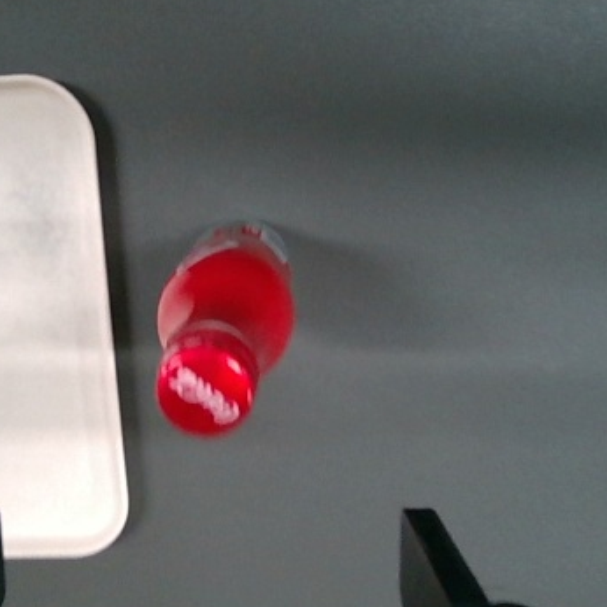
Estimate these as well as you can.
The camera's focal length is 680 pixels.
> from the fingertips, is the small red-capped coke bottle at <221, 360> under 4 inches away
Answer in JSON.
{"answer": true}
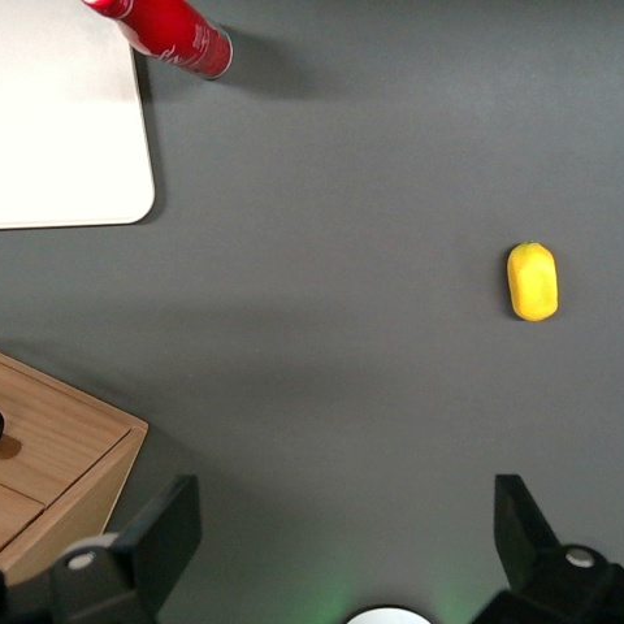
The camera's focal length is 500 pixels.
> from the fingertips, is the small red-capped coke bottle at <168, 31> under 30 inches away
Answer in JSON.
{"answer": true}
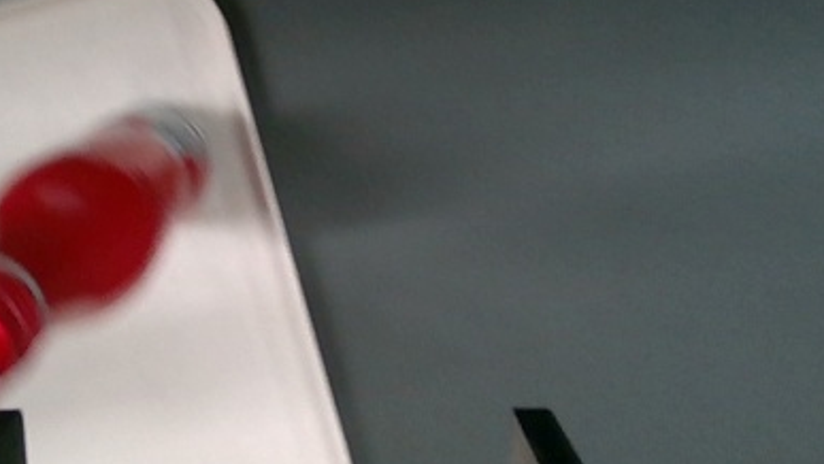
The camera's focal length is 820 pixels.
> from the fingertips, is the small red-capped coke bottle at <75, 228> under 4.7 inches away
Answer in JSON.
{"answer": true}
